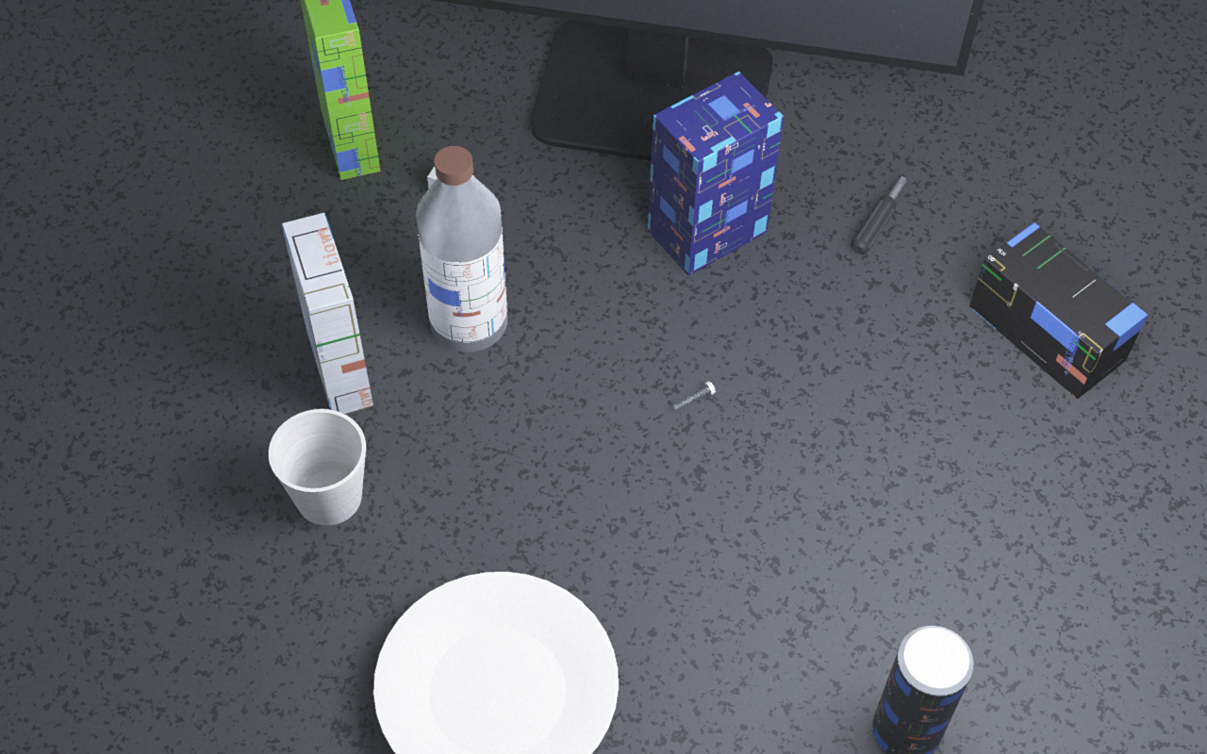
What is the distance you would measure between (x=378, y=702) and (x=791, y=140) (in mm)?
687

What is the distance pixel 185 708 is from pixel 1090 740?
0.696m

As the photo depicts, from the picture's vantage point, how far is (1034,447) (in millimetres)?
1444

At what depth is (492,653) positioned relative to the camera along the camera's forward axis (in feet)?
4.361

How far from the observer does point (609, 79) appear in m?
1.662

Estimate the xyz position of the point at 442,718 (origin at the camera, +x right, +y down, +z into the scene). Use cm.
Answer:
(-12.3, 26.2, 129.9)

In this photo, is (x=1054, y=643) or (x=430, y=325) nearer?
(x=1054, y=643)

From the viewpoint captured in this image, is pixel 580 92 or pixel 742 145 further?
pixel 580 92

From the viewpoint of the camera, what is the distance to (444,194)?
134.7cm

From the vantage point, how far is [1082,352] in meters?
1.428

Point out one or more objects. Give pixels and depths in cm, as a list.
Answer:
- box [1056, 310]: 143.6 cm
- monitor [666, 67]: 163.7 cm

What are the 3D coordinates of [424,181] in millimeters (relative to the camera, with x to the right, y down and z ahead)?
(-169, -185, 1601)

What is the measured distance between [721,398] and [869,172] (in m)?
0.298

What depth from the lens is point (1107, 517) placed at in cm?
140.7

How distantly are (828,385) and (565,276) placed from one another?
0.259 m

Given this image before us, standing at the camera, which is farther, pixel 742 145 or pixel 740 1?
pixel 740 1

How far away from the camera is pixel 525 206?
1.585 m

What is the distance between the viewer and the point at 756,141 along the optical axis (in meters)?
1.443
